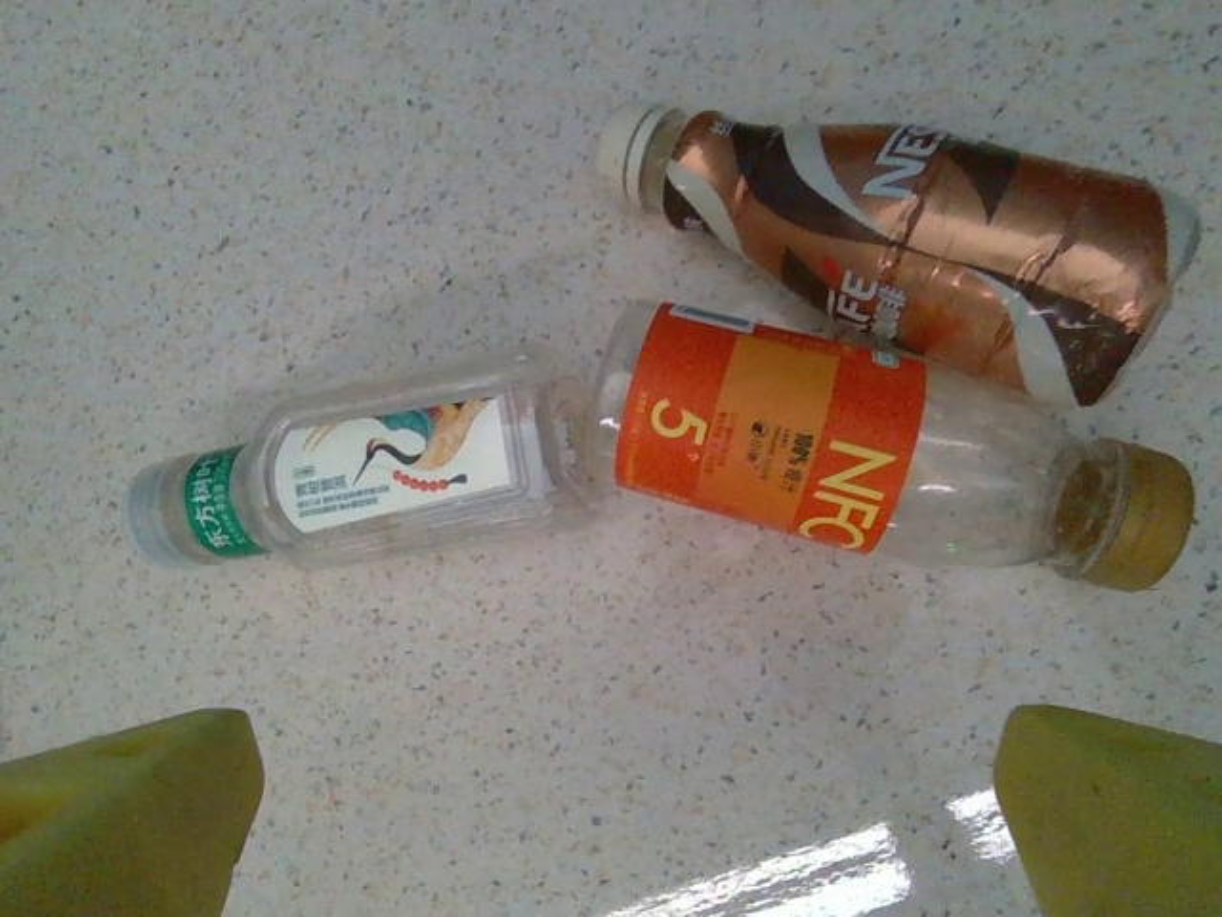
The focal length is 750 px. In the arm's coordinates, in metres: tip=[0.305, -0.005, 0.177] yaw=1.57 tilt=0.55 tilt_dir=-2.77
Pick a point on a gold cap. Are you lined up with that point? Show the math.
Gold cap: at (1150, 518)
Spot straight below the gripper: (730, 591)
Offset right in the image ≈ 0.110 m
Offset up in the image ≈ 0.025 m
Image right, in the arm's axes = (cos(yaw), sin(yaw)) = (cos(1.57), sin(1.57)) = (0.001, 1.000)
Image up, in the arm's axes = (-sin(yaw), cos(yaw)) = (-1.000, 0.001)
Move = offset right × image right + offset up × image up = 0.110 × (0.001, 1.000) + 0.025 × (-1.000, 0.001) = (-0.025, 0.110) m
Goal = tip + move = (0.305, -0.005) + (-0.025, 0.110) = (0.280, 0.105) m
Distance to move = √((-0.025)² + 0.110²) = 0.113 m
Lined up (within 0.02 m)? 0.113 ≥ 0.02, so no
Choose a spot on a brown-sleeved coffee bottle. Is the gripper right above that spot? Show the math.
Brown-sleeved coffee bottle: at (917, 191)
Spot straight below the gripper: (730, 591)
Offset right in the image ≈ 0.054 m
Offset up in the image ≈ 0.109 m
Image right, in the arm's axes = (cos(yaw), sin(yaw)) = (cos(1.57), sin(1.57)) = (0.001, 1.000)
Image up, in the arm's axes = (-sin(yaw), cos(yaw)) = (-1.000, 0.001)
Move = offset right × image right + offset up × image up = 0.054 × (0.001, 1.000) + 0.109 × (-1.000, 0.001) = (-0.109, 0.054) m
Goal = tip + move = (0.305, -0.005) + (-0.109, 0.054) = (0.196, 0.049) m
Distance to move = √((-0.109)² + 0.054²) = 0.122 m
Lined up (within 0.02 m)? 0.122 ≥ 0.02, so no
